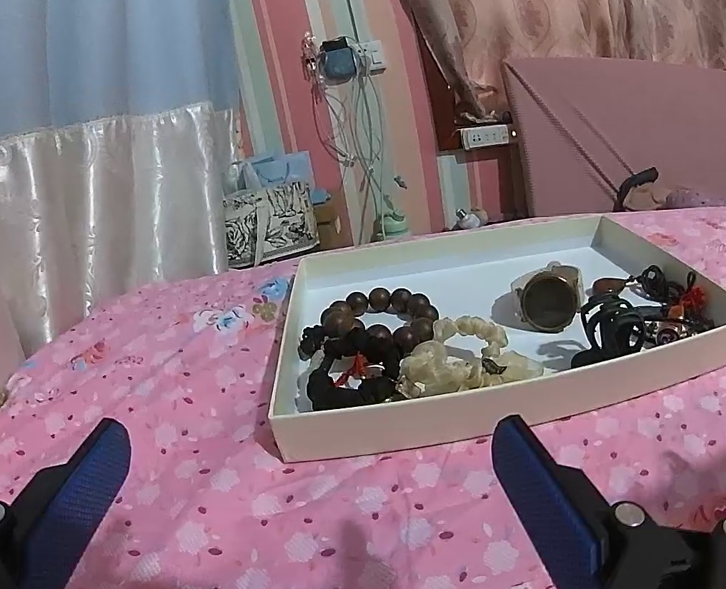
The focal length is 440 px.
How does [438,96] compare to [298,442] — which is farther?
[438,96]

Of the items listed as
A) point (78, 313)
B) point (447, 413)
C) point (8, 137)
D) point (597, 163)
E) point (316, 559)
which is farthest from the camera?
point (597, 163)

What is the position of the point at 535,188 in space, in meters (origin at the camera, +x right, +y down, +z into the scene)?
(0.493, -0.297, 1.159)

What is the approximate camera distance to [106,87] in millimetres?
486

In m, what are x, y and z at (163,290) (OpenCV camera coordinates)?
(-0.242, -0.006, 0.500)

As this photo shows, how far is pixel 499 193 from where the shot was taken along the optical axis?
4.284ft

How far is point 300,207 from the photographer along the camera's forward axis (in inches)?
35.72

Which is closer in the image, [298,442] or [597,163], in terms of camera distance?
[298,442]

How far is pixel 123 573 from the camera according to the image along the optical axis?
154 millimetres

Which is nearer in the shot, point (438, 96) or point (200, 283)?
point (200, 283)

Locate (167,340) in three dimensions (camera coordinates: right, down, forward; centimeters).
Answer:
(-17.1, 4.0, 36.1)

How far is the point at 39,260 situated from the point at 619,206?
138.1cm

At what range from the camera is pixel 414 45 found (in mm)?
1124

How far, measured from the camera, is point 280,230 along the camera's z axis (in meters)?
0.881

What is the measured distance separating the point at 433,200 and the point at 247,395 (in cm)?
112.1

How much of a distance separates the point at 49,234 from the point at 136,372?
237 mm

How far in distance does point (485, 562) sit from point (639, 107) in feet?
4.779

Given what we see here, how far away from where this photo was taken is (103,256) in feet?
1.792

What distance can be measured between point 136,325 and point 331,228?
0.704m

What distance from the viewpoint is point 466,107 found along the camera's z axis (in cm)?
120.2

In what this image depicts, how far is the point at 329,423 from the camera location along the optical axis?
8.44 inches

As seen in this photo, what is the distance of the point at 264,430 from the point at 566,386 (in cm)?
17.2

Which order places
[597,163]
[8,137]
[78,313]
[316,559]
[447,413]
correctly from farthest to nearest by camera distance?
[597,163] > [78,313] > [8,137] > [447,413] > [316,559]
